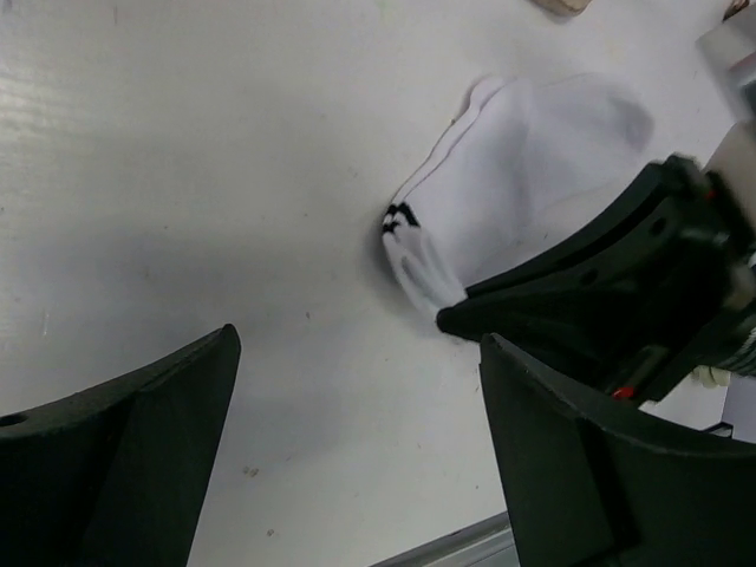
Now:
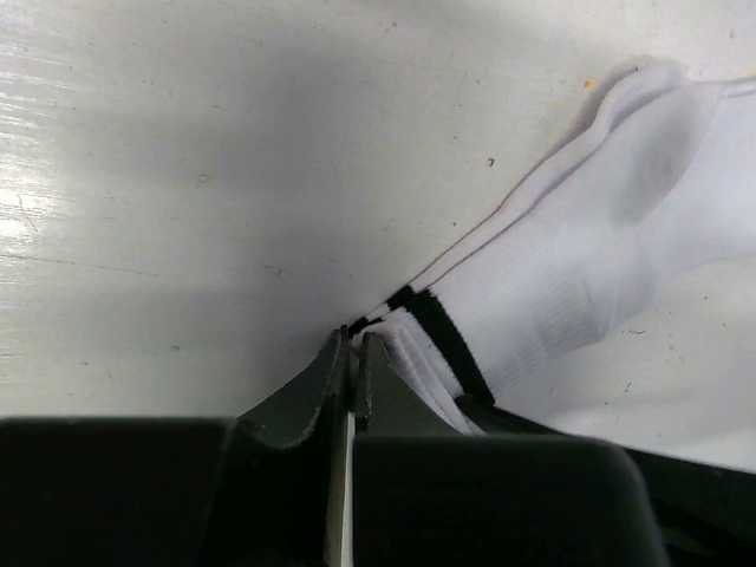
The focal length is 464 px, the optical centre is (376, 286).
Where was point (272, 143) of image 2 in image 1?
[353, 98]
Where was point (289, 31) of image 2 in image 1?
[360, 45]
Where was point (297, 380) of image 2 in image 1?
on the gripper
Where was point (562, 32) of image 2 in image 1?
[478, 53]
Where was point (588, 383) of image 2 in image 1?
hidden
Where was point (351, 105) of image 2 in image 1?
[387, 83]
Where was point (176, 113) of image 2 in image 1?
[314, 80]
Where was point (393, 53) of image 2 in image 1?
[404, 59]
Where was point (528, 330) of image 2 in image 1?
[490, 229]
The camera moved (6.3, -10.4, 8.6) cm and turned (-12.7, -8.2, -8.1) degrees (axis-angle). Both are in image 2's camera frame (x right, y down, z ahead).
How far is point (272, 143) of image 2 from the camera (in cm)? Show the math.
Same point in image 1: (353, 98)
Lens distortion: small
Without the rotation = (353, 98) rotated by (12.7, 8.2, 8.1) degrees = (459, -35)
Disparity in x = 459 - 272 = 187 px
Pixels from centre = 459 - 376 = 83 px
Depth = (focal length · move right - pixels from centre · move ahead) / disparity = (464 · 6.3 - 83 · 8.6) / 187 = (2923.2 - 713.8) / 187 = 2209.4 / 187 = 11.8 cm
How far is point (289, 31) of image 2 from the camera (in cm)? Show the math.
Same point in image 1: (360, 45)
Lens distortion: small
Without the rotation = (360, 45) rotated by (12.7, 8.2, 8.1) degrees = (478, -104)
Disparity in x = 478 - 289 = 189 px
Pixels from centre = 478 - 376 = 102 px
Depth = (focal length · move right - pixels from centre · move ahead) / disparity = (464 · 6.3 - 102 · 8.6) / 189 = (2923.2 - 877.2) / 189 = 2046 / 189 = 10.8 cm
